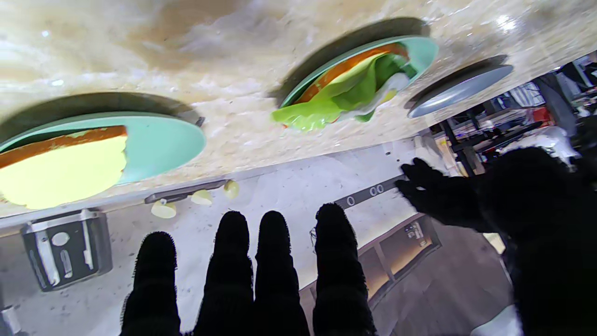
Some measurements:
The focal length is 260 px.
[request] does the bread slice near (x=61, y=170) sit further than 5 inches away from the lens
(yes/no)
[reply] Yes.
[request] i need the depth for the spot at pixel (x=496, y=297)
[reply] Somewhere near 40.1 inches.
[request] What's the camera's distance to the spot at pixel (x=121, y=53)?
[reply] Looks like 6.3 inches.
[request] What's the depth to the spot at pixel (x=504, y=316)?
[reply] The depth is 39.5 inches.
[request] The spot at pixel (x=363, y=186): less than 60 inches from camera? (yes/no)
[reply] Yes.
